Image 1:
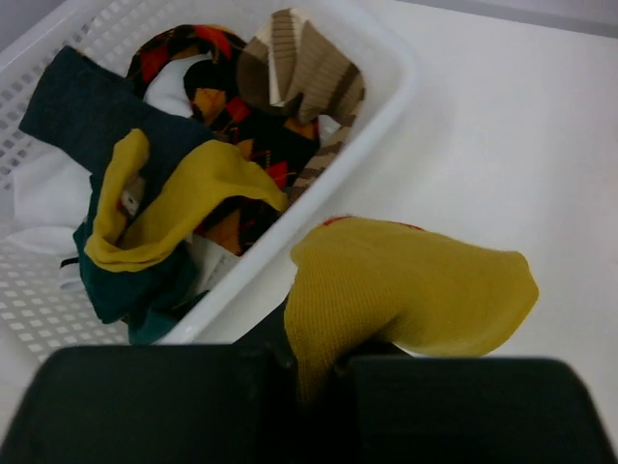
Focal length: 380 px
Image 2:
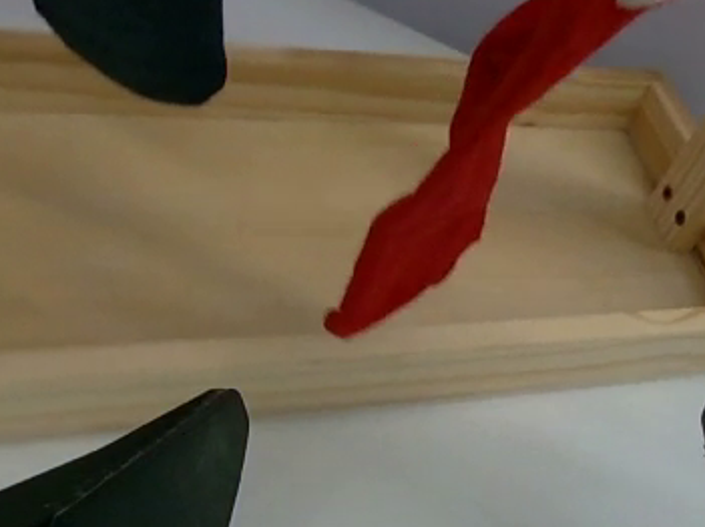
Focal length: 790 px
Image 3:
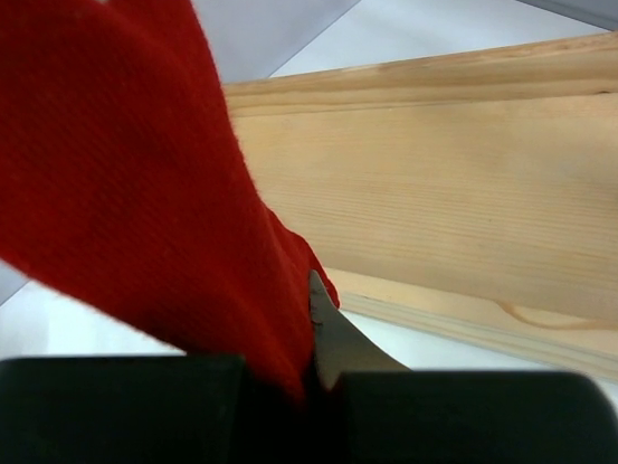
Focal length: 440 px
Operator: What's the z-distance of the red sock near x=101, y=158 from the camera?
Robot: 55 millimetres
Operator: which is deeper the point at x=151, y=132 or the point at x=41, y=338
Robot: the point at x=41, y=338
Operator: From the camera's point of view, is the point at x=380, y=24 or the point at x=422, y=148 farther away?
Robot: the point at x=380, y=24
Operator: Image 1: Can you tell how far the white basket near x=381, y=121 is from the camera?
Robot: 262 millimetres
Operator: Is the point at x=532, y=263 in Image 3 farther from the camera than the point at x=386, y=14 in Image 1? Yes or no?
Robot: no
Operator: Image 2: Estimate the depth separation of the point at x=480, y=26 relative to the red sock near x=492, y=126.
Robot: 490 millimetres
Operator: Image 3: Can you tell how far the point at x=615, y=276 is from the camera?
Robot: 279 millimetres
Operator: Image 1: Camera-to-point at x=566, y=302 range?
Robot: 324 millimetres
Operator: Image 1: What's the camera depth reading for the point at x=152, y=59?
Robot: 353 millimetres
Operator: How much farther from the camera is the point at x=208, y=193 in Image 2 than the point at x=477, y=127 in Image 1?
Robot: 110 millimetres
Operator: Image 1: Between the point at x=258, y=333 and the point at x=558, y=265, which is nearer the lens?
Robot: the point at x=258, y=333
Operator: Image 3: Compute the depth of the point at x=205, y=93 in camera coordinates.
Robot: 70 millimetres
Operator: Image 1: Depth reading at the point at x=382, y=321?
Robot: 83 millimetres
